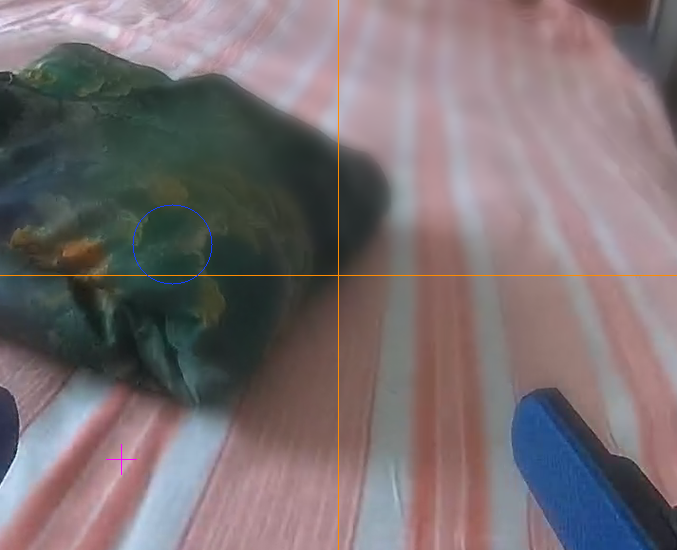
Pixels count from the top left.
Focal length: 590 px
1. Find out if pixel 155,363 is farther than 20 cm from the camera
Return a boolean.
True
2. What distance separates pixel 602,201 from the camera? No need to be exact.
~77 cm
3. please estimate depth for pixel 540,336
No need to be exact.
~47 cm
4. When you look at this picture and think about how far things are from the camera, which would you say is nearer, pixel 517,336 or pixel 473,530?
Pixel 473,530
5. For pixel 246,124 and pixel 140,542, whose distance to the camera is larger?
Pixel 246,124
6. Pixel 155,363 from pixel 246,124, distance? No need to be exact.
~18 cm
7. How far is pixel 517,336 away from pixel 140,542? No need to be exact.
~33 cm
